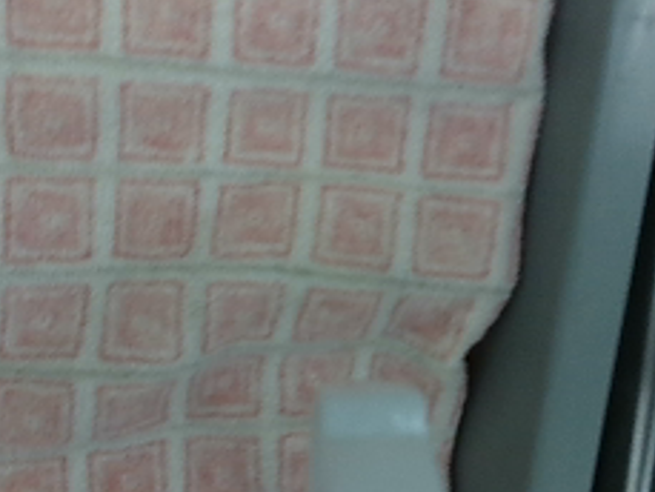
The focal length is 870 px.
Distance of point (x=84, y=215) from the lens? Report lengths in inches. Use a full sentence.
Seen from the camera, point (x=84, y=215) lies at a depth of 7.3 in.
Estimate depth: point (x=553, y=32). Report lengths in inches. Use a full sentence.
Seen from the camera, point (x=553, y=32) lies at a depth of 7.7 in.
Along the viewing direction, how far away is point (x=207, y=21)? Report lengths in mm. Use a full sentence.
The z-distance from the camera to point (x=207, y=21) is 179 mm.
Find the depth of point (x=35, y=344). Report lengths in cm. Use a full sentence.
The range from the camera to point (x=35, y=344) is 18.7 cm.
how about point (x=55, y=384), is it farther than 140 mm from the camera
yes
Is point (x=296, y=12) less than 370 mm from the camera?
yes
